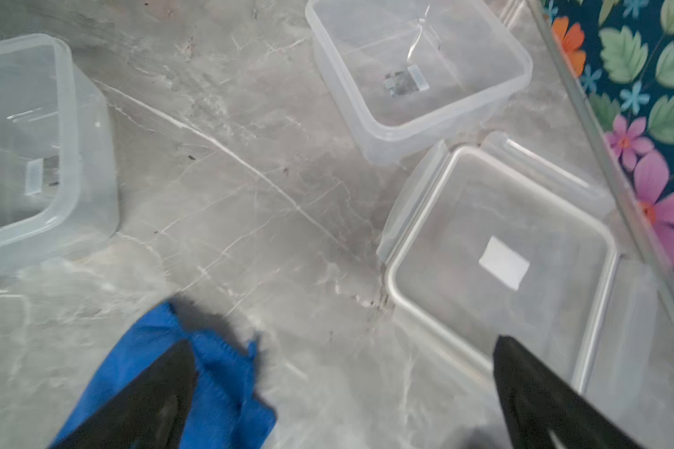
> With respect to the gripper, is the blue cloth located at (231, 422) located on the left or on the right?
That's left.
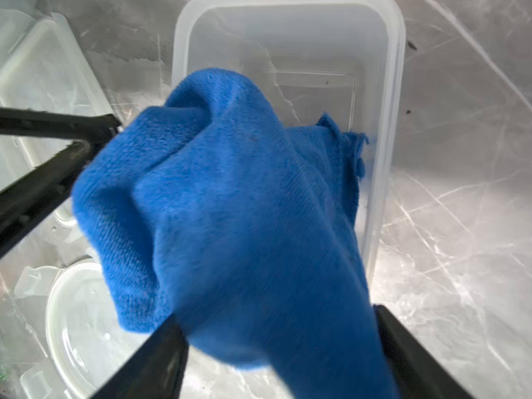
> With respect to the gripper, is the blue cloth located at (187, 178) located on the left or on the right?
That's left.
